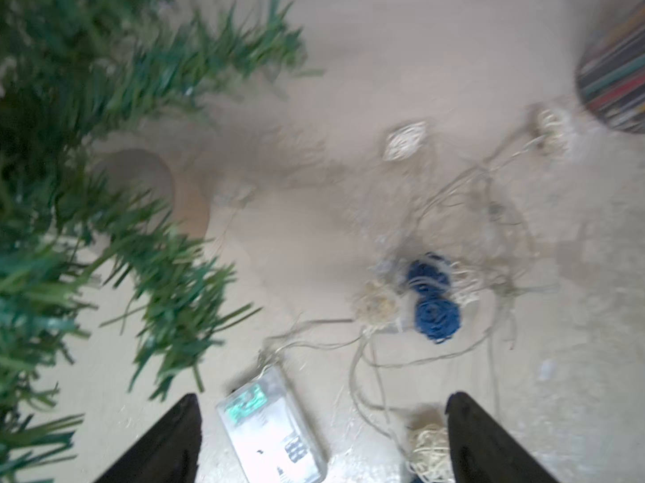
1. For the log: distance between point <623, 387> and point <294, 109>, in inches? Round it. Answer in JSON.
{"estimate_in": 13}
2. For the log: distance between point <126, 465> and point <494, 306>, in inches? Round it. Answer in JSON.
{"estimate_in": 9}
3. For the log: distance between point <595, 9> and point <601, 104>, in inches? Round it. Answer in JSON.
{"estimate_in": 4}
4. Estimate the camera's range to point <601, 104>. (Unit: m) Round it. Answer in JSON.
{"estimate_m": 0.23}
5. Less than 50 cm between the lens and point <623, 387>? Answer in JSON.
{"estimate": true}
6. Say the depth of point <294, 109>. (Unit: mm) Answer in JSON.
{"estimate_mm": 278}
